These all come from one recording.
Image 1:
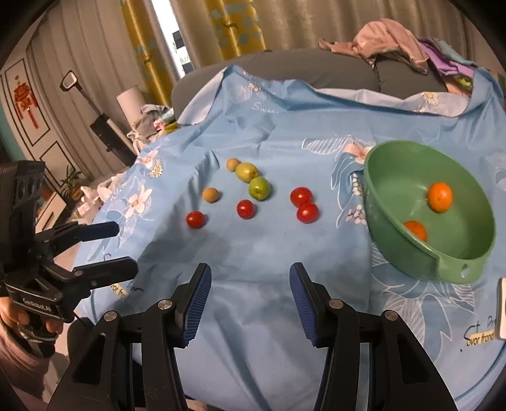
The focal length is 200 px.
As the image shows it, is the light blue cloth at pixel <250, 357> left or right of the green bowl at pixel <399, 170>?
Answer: left
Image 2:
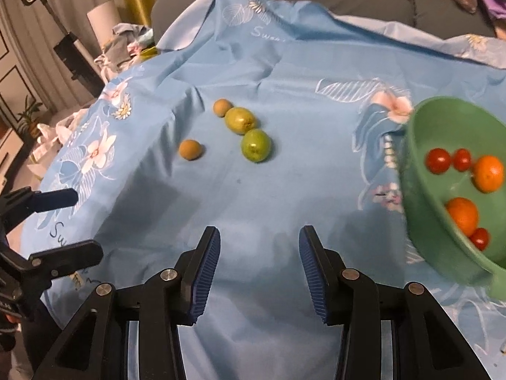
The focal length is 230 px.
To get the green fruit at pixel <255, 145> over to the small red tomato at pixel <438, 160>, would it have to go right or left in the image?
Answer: right
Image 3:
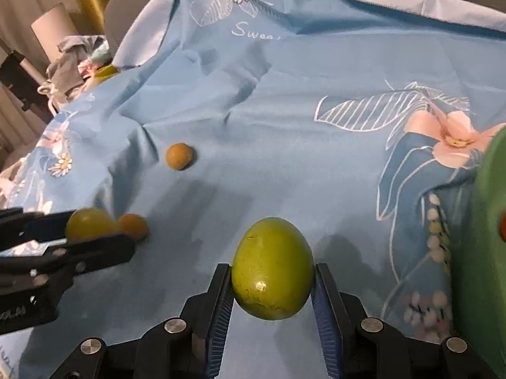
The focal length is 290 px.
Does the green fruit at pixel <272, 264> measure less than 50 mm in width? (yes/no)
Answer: Yes.
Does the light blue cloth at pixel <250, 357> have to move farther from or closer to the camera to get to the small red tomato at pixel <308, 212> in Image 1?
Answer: farther
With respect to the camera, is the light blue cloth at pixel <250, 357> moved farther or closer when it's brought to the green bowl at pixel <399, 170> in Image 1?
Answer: farther
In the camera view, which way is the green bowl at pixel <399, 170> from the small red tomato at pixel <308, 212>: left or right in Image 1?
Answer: right
